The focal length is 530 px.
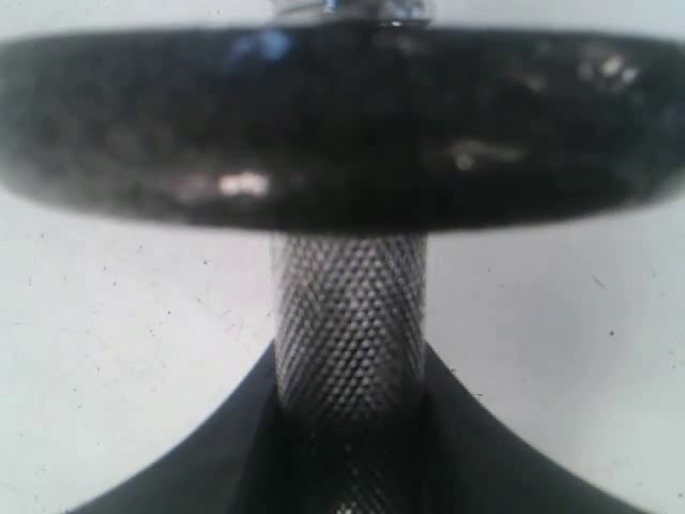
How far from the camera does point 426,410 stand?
84mm

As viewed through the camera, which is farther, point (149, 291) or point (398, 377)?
point (149, 291)

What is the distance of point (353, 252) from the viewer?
0.081 metres

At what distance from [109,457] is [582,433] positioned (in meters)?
0.154

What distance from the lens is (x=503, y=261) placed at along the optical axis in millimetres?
167

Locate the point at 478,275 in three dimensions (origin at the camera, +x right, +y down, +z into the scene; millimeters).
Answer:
(44, 13, 168)

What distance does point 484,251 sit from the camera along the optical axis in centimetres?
16.8

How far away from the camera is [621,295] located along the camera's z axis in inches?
6.35

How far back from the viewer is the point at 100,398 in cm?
18.4

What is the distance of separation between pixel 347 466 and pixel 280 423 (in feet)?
0.042

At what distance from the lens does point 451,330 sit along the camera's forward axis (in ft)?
0.553

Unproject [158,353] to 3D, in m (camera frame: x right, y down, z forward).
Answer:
(-0.062, 0.041, 0.181)

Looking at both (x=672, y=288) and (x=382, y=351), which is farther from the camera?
(x=672, y=288)

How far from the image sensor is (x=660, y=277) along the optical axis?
0.524 feet

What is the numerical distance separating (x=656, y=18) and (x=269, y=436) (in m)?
0.167

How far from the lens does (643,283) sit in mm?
161

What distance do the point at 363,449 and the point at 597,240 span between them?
11.5 centimetres

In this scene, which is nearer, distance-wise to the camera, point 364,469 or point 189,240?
point 364,469

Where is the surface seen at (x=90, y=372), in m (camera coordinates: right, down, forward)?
(-0.087, 0.048, 0.185)

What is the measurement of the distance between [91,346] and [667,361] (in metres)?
0.187

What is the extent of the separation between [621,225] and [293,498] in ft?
0.421
